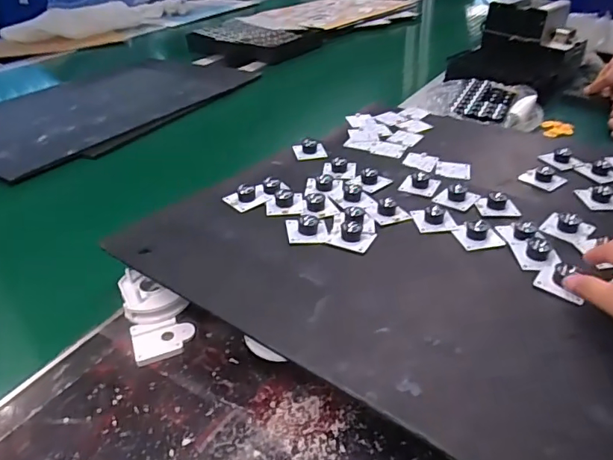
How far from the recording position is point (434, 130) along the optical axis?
2.477ft

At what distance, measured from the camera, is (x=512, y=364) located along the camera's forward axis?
0.366 meters

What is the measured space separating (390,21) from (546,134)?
2.963ft

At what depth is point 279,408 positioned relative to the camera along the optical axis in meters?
0.395

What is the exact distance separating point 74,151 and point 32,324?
302 mm

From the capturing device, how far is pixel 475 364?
0.366m

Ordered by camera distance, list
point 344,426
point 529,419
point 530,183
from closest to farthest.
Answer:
point 529,419 → point 344,426 → point 530,183

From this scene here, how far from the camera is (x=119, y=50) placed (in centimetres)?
153.0

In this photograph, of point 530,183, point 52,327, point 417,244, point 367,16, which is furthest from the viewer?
point 367,16

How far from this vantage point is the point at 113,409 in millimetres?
399

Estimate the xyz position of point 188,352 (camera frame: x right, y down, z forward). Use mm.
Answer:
(-108, 112, 445)

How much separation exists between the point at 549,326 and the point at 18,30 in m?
1.624

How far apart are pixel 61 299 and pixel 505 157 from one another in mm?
759

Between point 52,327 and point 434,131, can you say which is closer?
point 434,131

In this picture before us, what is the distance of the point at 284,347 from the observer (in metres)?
0.375

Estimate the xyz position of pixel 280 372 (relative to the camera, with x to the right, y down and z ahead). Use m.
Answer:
(-0.023, 0.124, 0.424)

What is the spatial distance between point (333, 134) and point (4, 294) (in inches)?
23.26

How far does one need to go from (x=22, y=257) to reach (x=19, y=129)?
0.233 meters

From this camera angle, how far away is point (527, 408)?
0.333 m

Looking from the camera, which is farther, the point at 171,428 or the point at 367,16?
the point at 367,16

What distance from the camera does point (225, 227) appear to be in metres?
0.519

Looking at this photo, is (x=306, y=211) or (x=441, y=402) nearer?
(x=441, y=402)

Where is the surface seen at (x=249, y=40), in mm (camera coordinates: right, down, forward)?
(-151, -497, 1280)
